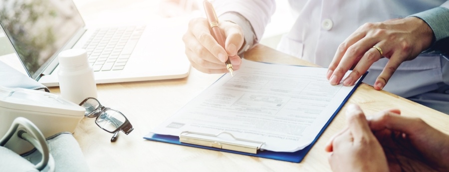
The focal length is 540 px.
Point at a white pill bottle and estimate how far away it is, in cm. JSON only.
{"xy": [76, 76], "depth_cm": 84.2}
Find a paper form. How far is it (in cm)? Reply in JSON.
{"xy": [263, 105], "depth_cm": 82.9}
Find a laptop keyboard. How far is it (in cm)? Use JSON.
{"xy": [112, 47], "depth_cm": 107.1}
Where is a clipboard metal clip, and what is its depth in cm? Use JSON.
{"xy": [221, 141], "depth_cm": 74.7}
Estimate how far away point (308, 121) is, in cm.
77.9
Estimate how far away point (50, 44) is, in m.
0.999
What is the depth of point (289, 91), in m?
0.863
